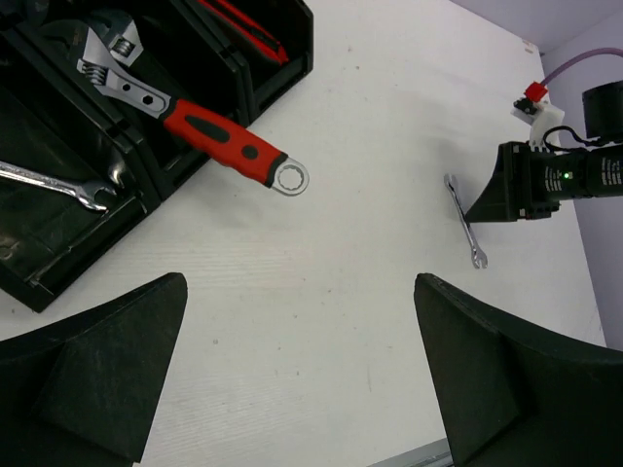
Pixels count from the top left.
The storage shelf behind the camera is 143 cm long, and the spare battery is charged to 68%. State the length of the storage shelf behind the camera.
143 cm
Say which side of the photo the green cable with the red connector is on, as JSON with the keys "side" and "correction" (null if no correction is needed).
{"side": "right", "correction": "The cable with the red connector is purple, not green."}
Please report the distance between the lens and the thin silver spanner at (48, 179).
298 mm
Assess if the spot at (456, 84) is at a larger distance from the camera than the spot at (128, 102).
yes
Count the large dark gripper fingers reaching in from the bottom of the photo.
There are two large dark gripper fingers.
How far from the spot at (456, 84) is the thin silver spanner at (48, 179)?
597 mm
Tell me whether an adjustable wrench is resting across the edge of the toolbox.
Yes, it is.
What's the distance to the spot at (308, 16) from the camera position?
385 mm
